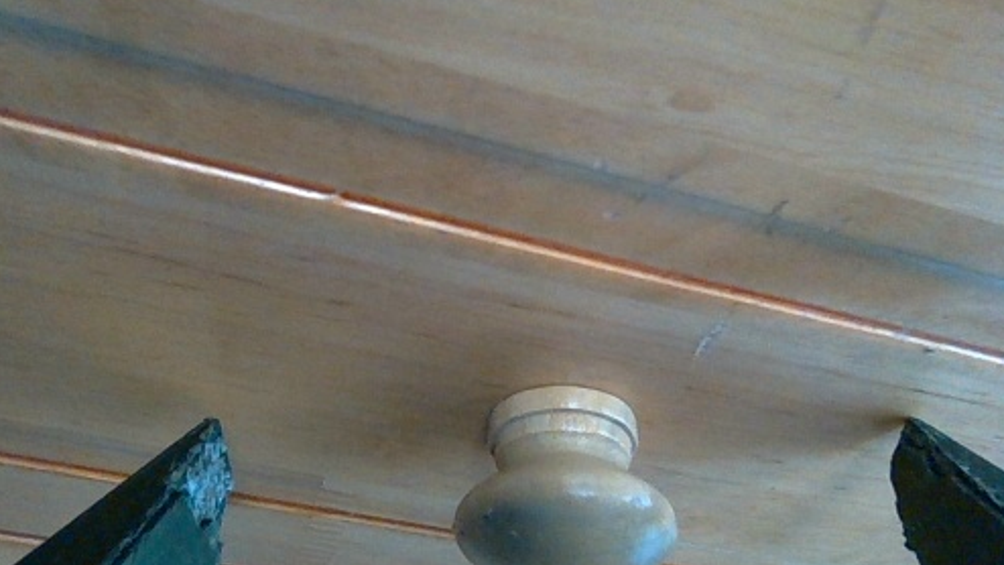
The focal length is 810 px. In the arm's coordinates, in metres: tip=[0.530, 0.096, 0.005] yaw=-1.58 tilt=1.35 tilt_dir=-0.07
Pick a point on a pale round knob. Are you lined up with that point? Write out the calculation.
Pale round knob: at (563, 503)
Spot straight below the gripper: (544, 437)
Gap right in the picture ≈ -0.002 m
Gap up in the picture ≈ -0.014 m
Picture right, in the arm's axes = (cos(yaw), sin(yaw)) = (cos(-1.58), sin(-1.58)) = (-0.009, -1.000)
Picture up, in the arm's axes = (-sin(yaw), cos(yaw)) = (1.000, -0.009)
Move = gap right · picture right + gap up · picture up = -0.002 · (-0.009, -1.000) + (-0.014) · (1.000, -0.009) = (-0.014, 0.002) m
Target = tip + move = (0.530, 0.096) + (-0.014, 0.002) = (0.516, 0.098) m
Length of the move = √((-0.014)² + 0.002²) = 0.014 m
Lined up (within 0.02 m)? 0.014 < 0.02, so yes
